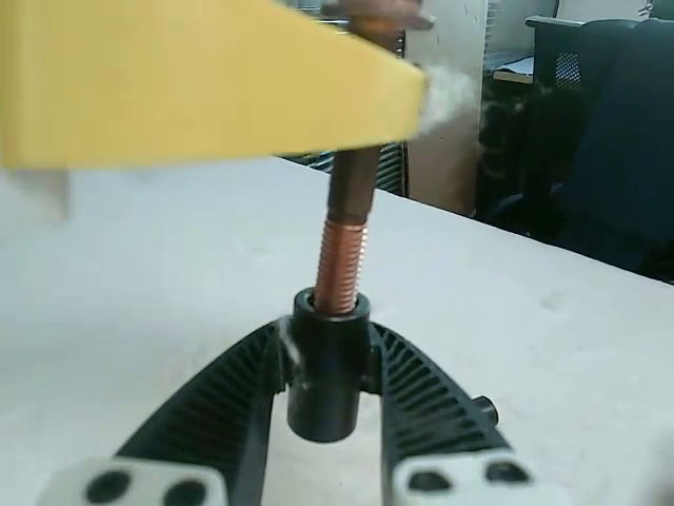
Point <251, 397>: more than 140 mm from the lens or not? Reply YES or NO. NO
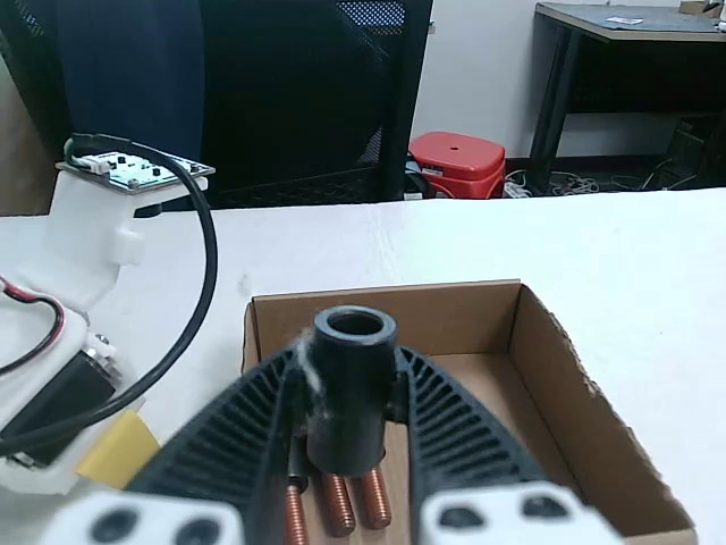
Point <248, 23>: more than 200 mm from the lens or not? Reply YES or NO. YES
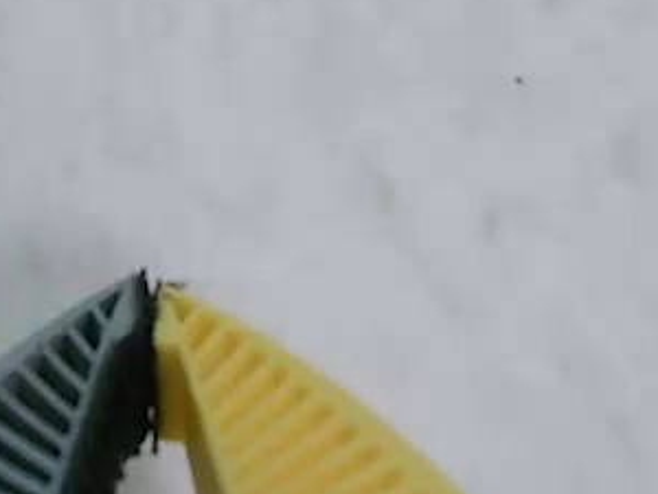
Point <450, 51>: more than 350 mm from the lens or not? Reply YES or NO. NO
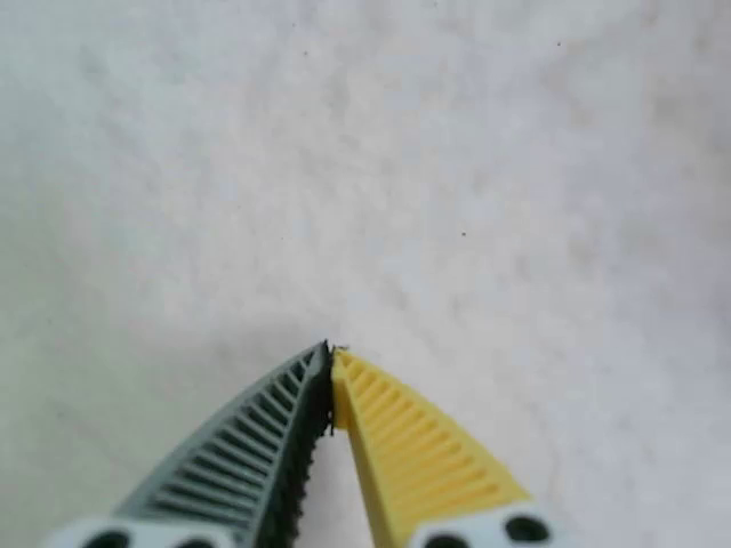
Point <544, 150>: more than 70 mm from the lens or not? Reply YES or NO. YES
